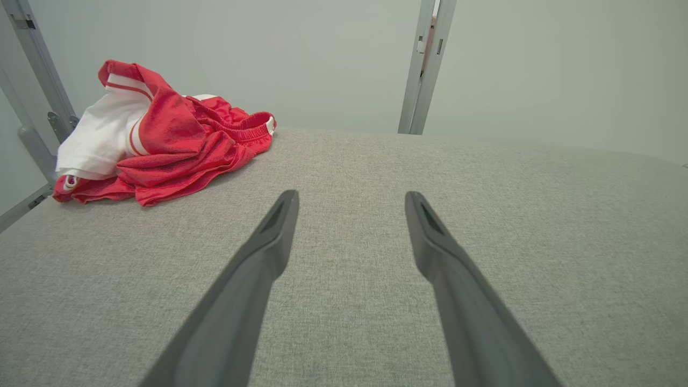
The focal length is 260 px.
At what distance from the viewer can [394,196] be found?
0.291 m

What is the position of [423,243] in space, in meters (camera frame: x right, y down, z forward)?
(0.025, 0.018, 0.081)

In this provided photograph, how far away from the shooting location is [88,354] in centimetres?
15.4

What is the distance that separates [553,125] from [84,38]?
4.253 ft

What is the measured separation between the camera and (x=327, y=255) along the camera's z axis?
0.223m

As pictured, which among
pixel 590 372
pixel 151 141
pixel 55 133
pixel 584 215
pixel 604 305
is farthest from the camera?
pixel 55 133

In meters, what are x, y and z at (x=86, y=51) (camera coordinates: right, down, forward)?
(-0.671, -0.350, 0.649)

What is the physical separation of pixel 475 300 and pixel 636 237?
34.5cm

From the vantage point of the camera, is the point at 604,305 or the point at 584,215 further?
the point at 584,215

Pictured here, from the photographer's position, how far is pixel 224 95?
2.345 ft

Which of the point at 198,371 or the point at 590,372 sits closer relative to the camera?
the point at 198,371

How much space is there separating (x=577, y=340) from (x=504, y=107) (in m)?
0.698

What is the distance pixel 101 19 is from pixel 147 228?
71.2 centimetres

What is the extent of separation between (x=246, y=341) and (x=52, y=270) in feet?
0.821

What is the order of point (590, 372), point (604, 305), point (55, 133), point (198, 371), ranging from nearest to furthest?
point (198, 371) < point (590, 372) < point (604, 305) < point (55, 133)

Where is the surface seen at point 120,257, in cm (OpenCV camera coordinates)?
(-18.4, 6.0, 21.0)

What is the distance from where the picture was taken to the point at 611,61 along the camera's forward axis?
0.647 m

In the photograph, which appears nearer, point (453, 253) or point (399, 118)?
point (453, 253)

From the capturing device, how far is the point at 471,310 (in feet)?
0.199

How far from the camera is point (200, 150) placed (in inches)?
10.99

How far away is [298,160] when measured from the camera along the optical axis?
346mm

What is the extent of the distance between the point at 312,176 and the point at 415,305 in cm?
18.3

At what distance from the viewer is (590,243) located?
9.89 inches
